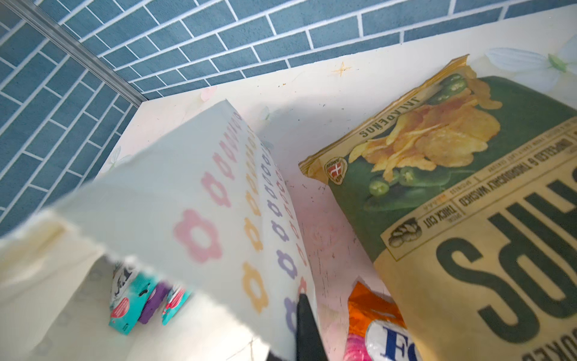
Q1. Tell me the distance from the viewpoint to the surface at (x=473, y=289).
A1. It's roughly 12.0 centimeters from the lens.

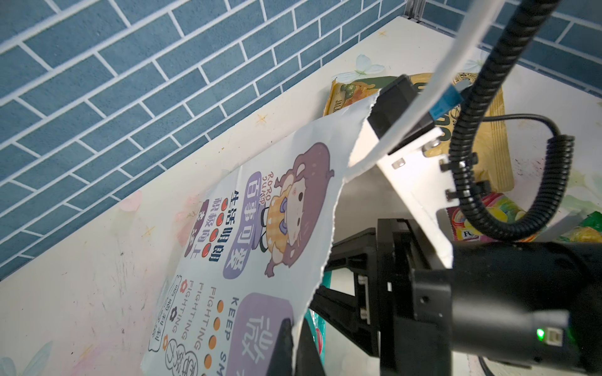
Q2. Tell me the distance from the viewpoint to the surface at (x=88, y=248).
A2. It's roughly 43.3 centimeters from the lens.

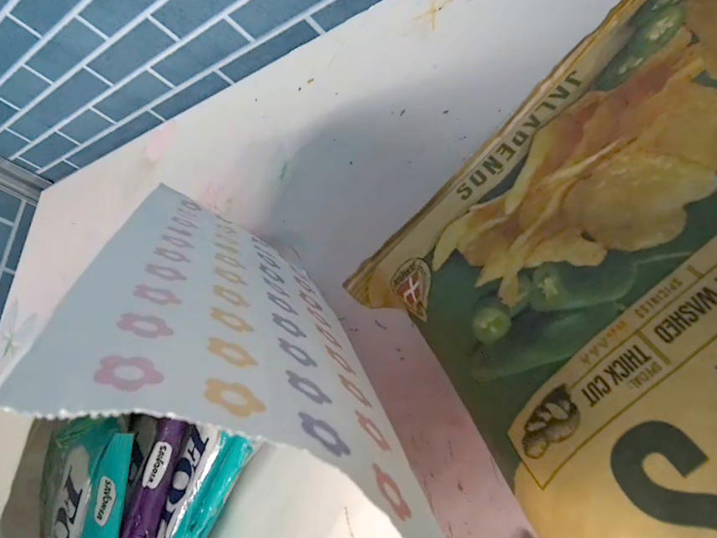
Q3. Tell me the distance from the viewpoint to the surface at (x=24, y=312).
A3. It's roughly 68.2 centimeters from the lens.

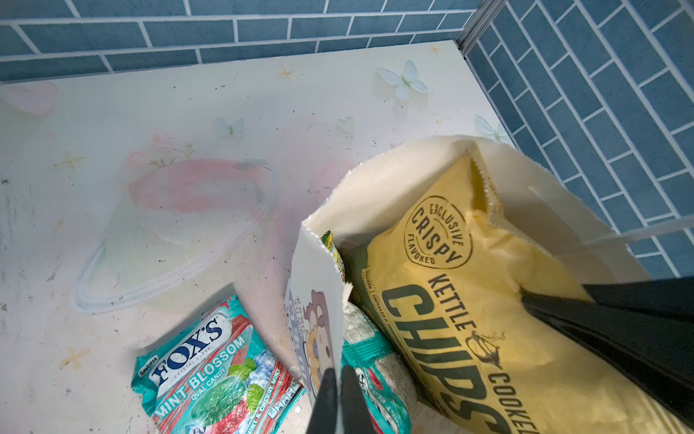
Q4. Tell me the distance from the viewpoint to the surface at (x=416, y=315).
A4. It's roughly 17.5 centimeters from the lens.

